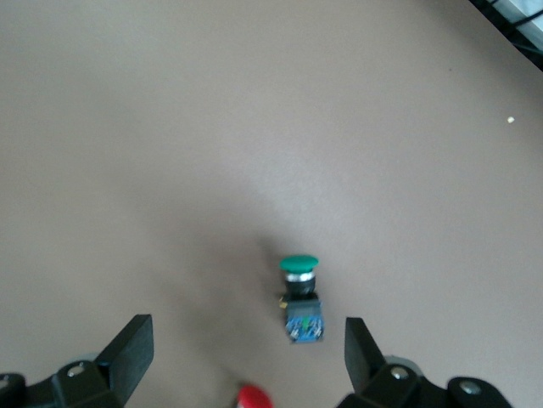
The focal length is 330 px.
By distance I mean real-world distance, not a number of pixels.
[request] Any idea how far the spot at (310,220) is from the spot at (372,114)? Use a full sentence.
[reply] Between the spot at (310,220) and the spot at (372,114), the distance is 0.124 meters.
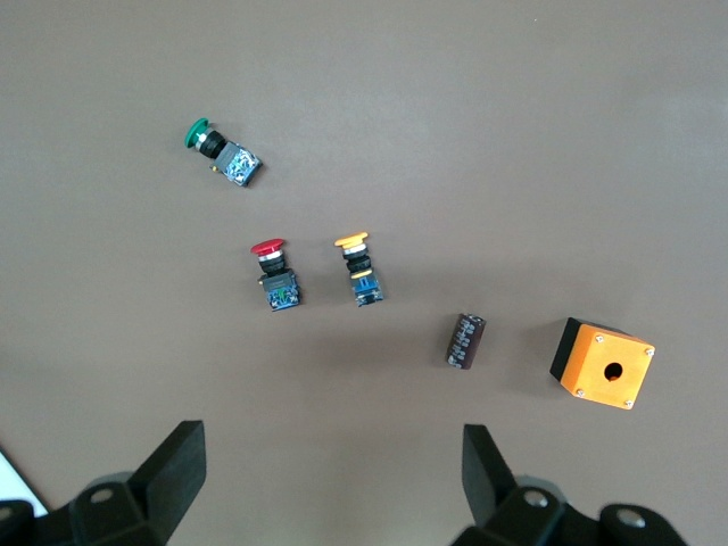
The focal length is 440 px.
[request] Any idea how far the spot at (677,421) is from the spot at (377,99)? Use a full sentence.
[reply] Between the spot at (677,421) and the spot at (377,99), the distance is 0.549 meters.
